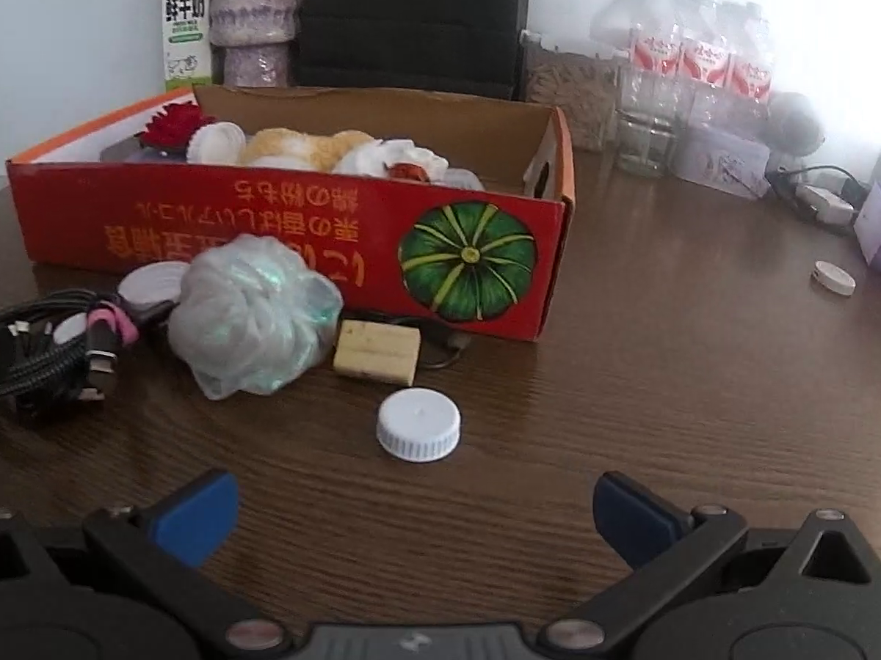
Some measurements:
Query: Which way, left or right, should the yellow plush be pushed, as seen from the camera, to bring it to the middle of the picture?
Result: right
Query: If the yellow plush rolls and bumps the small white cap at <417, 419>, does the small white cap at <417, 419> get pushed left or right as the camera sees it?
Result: right
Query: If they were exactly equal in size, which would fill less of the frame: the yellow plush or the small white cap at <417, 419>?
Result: the yellow plush
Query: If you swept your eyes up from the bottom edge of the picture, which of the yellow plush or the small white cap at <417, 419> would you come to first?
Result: the small white cap
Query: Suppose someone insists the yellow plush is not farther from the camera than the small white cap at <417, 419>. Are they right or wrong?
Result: wrong
